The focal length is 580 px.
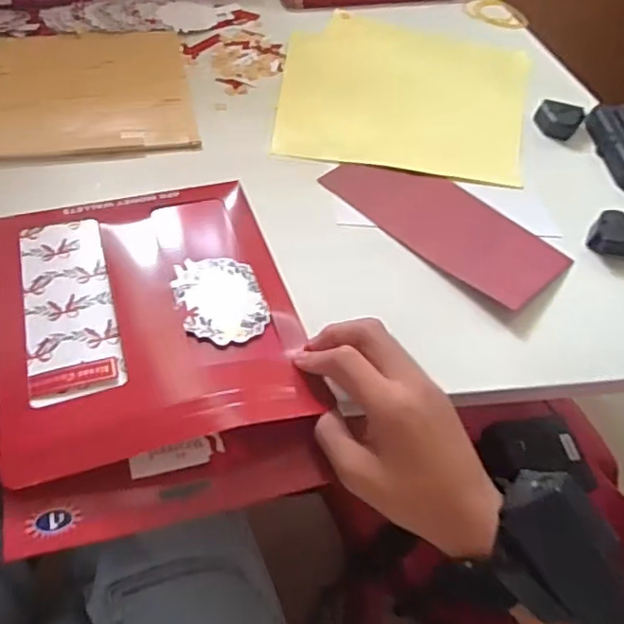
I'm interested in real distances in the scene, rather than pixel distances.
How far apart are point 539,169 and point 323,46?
253mm

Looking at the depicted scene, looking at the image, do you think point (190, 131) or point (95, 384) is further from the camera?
point (190, 131)

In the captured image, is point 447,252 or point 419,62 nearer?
point 447,252

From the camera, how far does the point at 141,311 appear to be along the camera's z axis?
365 mm

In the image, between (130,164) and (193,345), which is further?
(130,164)

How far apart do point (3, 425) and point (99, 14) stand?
47.8 centimetres

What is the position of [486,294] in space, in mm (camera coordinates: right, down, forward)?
(114, -18, 445)

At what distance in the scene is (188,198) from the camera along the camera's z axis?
17.30 inches

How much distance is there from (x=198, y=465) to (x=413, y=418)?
0.121m

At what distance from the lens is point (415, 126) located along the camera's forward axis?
56.4 cm

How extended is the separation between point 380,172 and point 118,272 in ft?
0.826

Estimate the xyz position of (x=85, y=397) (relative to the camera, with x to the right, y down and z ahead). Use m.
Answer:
(-0.134, 0.049, 0.329)

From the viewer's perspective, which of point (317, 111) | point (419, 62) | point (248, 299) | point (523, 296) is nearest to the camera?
point (248, 299)

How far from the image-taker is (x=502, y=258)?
0.480m

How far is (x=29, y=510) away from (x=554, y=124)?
538 millimetres

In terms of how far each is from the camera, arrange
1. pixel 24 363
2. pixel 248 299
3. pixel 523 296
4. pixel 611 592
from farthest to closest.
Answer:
pixel 523 296 → pixel 248 299 → pixel 24 363 → pixel 611 592

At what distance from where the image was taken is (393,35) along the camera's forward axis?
2.160 ft

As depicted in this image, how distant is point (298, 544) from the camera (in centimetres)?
81.0

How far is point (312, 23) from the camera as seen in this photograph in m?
0.646

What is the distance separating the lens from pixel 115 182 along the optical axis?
17.50 inches

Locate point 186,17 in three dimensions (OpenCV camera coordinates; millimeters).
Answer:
(-144, -341, 610)

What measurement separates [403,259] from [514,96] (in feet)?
0.865

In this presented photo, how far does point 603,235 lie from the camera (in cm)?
48.8
